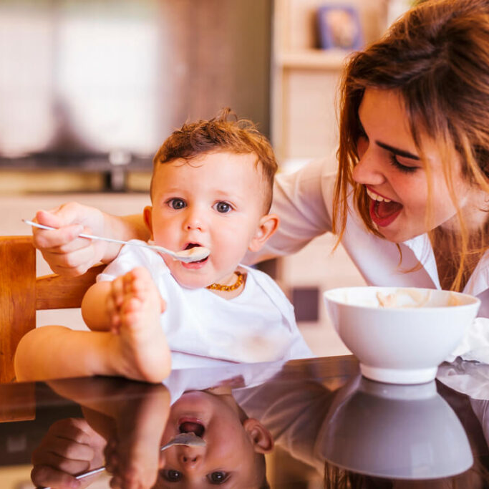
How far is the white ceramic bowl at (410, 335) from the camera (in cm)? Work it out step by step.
Edges: (324, 302), (479, 307)
Actual size ≈ 15.0 cm
Apparent size = √((479 - 324)² + (307 - 302)²) = 155 px
Focal length ≈ 710 px
Depth = focal length · actual size / apparent size = 710 · 15.0 / 155 = 68.7 cm
